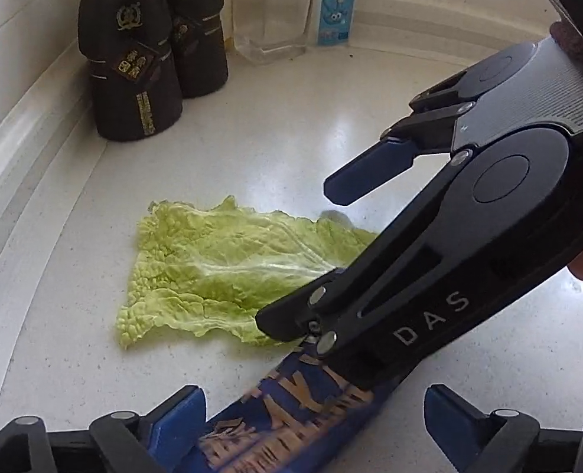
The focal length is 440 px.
The surface at (484, 334) lies at a distance from the surface at (503, 206) of about 12.6 cm.
The camera is separated from the surface at (521, 367) by 17.9 cm.
Measured from the camera, the surface at (484, 334) sits behind the surface at (396, 252) by 7.3 cm.
